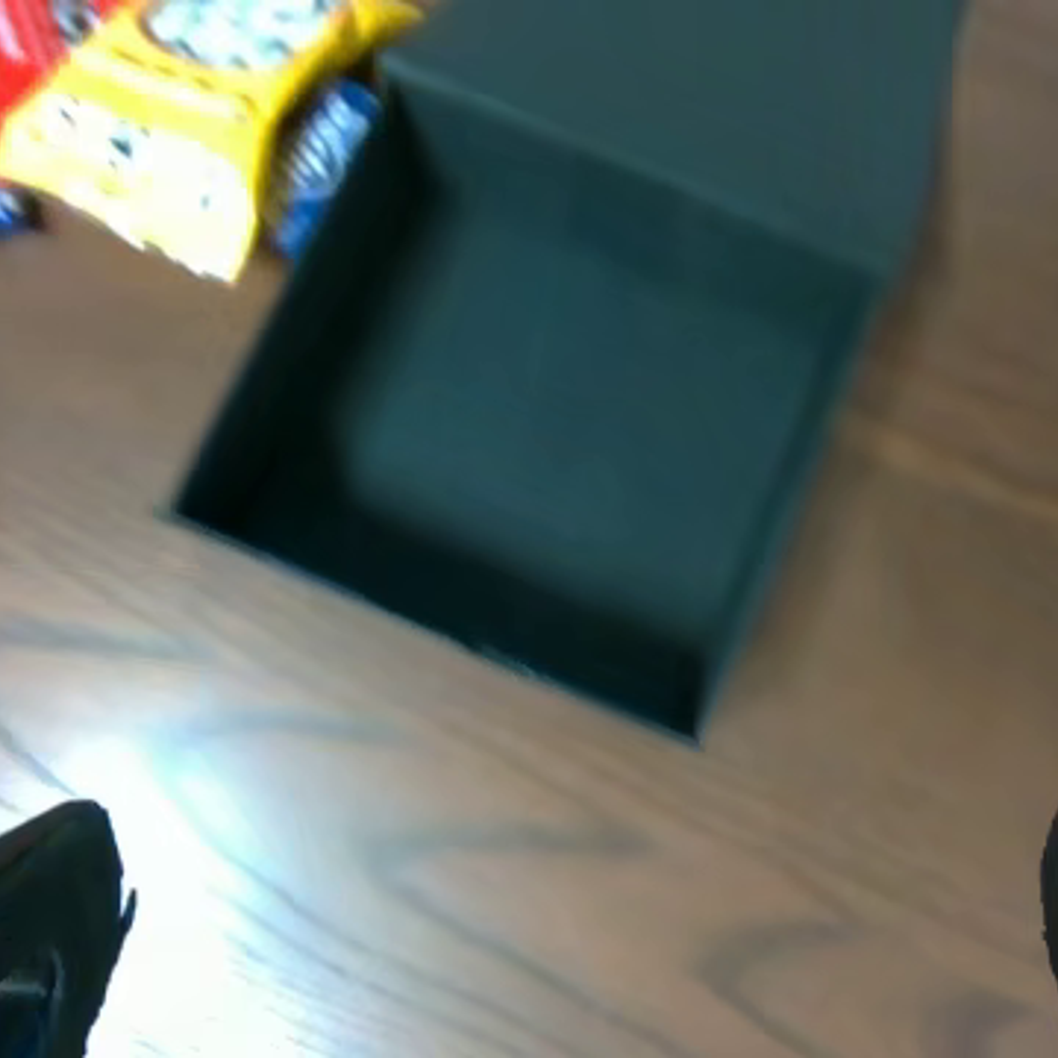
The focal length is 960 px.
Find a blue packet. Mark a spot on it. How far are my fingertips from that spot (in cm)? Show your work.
Where the fingertips would meet: at (565, 874), depth ≈ 9.5 cm
Blue packet: at (304, 163), depth ≈ 39.7 cm
Forward = object depth - fingertip depth = 39.7 - 9.5 = 30.2 cm
Right of the fingertips ≈ -11.0 cm
Down from the fingertips ≈ -18.6 cm
Straight-line distance = √(forward² + right² + down²) = √(30.2² + (-11.0)² + (-18.6)²) = 37.1 cm
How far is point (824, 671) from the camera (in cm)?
38.8
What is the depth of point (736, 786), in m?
0.380
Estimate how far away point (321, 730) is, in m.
0.381
